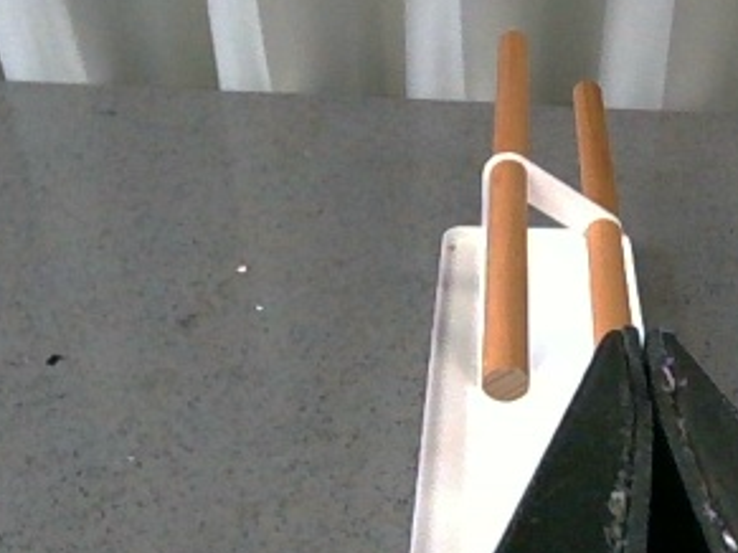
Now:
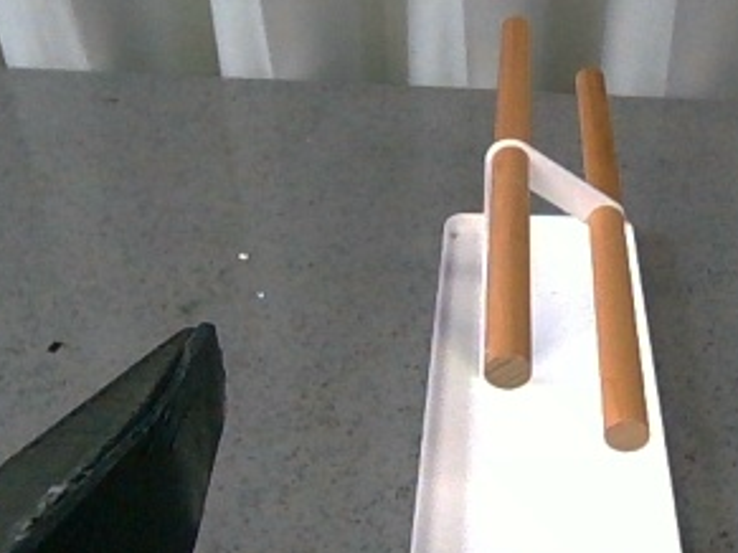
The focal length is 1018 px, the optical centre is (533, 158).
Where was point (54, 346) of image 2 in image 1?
[53, 359]
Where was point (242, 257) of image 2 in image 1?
[240, 270]
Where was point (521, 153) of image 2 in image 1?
[518, 166]
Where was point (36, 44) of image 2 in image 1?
[35, 57]
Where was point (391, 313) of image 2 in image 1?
[389, 325]
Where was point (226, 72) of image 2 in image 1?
[225, 85]
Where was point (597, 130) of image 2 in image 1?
[594, 143]
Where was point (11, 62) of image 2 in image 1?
[10, 75]
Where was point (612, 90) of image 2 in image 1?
[609, 102]
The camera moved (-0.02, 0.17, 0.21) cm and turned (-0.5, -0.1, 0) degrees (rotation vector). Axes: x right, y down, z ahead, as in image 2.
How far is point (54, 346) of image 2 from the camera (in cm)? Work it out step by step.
In image 1: (53, 359)
Lens distortion: small
With the camera's turn undone = (53, 359) rotated by (0.5, 0.1, 0) degrees = (56, 350)
Parallax in y = 350 - 346 = 4 px, too small to triangulate
Estimated depth ≈ 49.7 cm
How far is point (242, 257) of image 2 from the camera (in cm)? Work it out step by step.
In image 1: (240, 270)
Lens distortion: small
With the camera's turn undone = (240, 270) rotated by (0.5, 0.1, 0) degrees = (242, 261)
Parallax in y = 261 - 257 = 4 px, too small to triangulate
Estimated depth ≈ 56.3 cm
